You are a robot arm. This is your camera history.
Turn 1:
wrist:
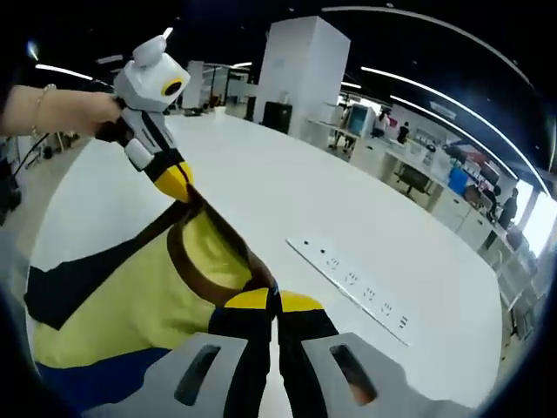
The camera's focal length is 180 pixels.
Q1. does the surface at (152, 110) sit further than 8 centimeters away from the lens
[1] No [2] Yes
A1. 2

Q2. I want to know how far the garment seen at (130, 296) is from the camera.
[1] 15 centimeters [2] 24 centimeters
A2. 1

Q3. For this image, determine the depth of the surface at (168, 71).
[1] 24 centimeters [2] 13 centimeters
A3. 2

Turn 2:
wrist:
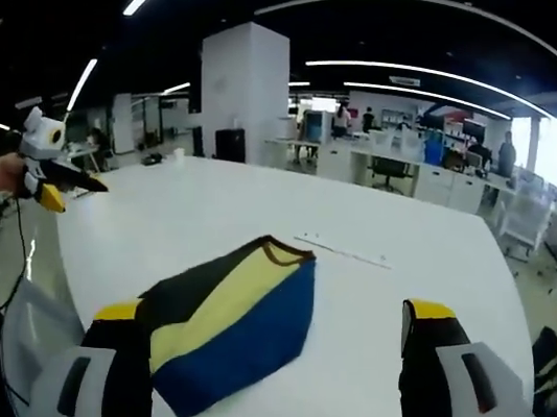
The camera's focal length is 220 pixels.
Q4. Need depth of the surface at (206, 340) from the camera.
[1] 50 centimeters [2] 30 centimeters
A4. 2

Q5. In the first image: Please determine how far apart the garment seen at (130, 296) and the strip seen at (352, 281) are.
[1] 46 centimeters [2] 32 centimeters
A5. 2

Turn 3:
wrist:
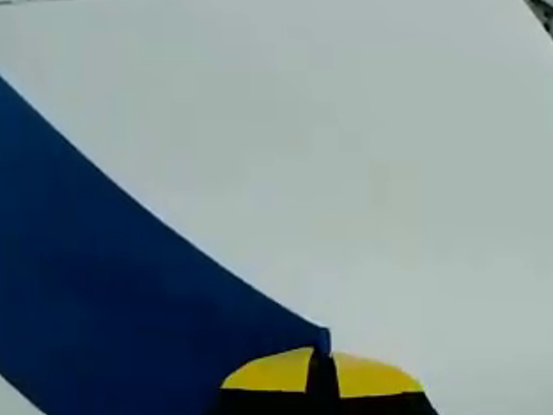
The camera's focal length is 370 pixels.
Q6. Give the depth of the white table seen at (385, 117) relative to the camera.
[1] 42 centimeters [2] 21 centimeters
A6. 2

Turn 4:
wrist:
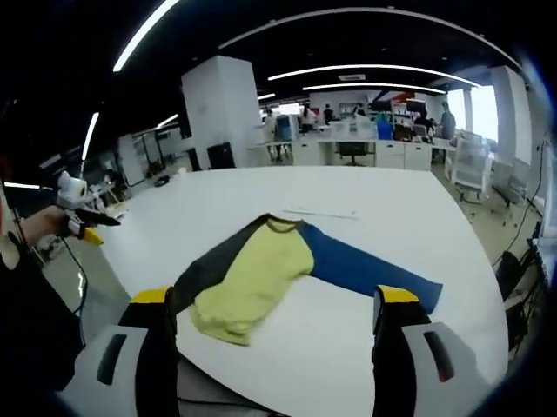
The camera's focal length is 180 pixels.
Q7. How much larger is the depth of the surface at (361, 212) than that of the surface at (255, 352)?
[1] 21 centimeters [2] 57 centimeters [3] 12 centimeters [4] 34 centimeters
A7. 4

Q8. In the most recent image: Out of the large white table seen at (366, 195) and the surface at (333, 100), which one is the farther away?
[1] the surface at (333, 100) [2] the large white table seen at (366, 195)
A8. 1

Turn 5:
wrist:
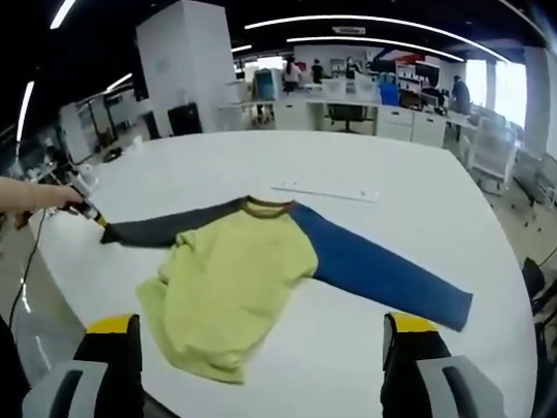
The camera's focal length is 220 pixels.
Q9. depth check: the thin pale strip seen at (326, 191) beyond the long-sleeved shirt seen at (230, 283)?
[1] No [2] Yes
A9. 2

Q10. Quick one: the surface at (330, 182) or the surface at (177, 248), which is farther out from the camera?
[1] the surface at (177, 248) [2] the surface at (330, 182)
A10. 2

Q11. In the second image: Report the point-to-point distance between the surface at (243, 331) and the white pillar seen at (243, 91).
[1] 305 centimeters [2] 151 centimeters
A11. 1

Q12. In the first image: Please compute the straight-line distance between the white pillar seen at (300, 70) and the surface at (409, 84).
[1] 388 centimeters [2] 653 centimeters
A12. 1

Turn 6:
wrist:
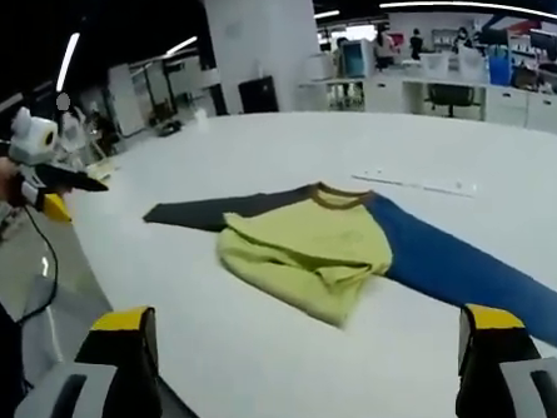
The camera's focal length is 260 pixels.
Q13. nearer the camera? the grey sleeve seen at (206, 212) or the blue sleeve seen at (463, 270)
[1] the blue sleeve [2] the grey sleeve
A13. 1

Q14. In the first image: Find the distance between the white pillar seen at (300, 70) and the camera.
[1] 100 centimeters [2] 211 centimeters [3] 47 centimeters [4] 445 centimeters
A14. 2

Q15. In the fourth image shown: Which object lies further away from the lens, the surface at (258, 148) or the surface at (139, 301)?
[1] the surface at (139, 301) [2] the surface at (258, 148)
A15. 2

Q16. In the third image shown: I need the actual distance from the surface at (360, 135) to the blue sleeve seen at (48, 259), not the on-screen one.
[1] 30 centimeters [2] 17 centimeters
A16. 2

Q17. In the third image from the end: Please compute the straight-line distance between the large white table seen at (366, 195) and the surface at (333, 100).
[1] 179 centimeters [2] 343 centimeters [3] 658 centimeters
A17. 3

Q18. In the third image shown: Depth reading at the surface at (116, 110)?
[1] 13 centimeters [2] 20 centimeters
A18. 2

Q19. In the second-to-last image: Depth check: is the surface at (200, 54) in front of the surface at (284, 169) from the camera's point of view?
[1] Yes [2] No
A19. 2

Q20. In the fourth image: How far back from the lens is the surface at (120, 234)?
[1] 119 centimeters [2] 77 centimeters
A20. 2

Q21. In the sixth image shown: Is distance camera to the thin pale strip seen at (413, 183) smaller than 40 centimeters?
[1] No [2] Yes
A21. 1

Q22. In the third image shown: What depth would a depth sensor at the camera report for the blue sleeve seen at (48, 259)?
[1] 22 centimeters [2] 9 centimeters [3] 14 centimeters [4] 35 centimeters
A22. 3

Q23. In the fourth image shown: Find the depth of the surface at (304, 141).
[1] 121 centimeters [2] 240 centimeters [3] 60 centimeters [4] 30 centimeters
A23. 2

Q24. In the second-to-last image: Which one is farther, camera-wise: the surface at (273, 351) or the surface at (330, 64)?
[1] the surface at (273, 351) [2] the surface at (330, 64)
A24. 2

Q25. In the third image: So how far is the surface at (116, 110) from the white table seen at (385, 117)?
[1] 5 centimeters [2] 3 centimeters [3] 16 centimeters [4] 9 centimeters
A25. 3

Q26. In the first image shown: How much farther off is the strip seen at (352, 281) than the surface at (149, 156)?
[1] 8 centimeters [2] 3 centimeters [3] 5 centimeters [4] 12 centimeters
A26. 4

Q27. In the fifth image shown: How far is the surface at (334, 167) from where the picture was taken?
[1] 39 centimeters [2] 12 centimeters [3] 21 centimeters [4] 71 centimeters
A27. 4

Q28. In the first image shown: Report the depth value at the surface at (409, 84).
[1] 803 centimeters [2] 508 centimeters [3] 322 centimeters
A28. 3

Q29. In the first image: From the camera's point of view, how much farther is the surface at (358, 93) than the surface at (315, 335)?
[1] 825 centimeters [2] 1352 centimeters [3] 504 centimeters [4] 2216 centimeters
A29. 3

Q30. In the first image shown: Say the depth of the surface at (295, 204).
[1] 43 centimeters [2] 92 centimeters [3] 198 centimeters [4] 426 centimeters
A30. 1

